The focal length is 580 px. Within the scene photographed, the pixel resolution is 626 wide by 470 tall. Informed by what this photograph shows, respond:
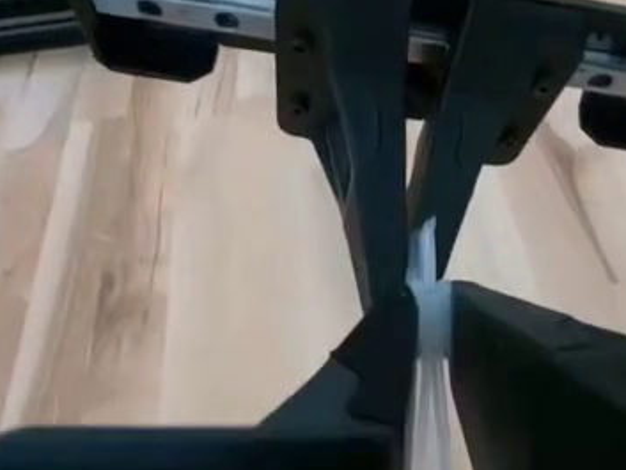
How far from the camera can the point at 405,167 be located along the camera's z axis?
0.122 m

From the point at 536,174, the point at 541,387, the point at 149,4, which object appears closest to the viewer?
the point at 541,387

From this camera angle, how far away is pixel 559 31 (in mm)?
120

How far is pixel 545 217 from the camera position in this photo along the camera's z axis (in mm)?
358

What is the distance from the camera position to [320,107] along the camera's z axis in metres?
0.154

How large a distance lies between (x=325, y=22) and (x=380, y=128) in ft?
0.085

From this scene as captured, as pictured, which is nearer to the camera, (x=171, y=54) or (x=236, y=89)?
(x=171, y=54)

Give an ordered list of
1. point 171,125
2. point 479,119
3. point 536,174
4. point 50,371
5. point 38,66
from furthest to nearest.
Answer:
point 38,66 > point 171,125 > point 536,174 > point 50,371 > point 479,119

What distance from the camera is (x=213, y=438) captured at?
0.126ft

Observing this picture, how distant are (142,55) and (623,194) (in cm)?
31.7

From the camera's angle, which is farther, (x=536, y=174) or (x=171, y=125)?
(x=171, y=125)

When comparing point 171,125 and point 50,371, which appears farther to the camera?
point 171,125

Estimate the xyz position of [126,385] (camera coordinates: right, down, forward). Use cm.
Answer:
(-10.3, 8.4, 33.7)

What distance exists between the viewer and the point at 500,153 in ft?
0.518

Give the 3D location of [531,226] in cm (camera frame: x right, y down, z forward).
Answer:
(14.0, -0.6, 35.7)

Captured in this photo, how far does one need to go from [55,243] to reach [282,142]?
167mm

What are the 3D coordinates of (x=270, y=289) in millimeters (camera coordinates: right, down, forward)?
(-25, 33, 358)

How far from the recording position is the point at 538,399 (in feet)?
0.220

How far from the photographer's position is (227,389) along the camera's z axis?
327mm

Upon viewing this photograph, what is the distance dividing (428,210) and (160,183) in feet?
1.063

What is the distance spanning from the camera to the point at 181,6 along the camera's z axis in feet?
0.485

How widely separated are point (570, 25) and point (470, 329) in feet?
0.244

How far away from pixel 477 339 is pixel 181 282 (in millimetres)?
300
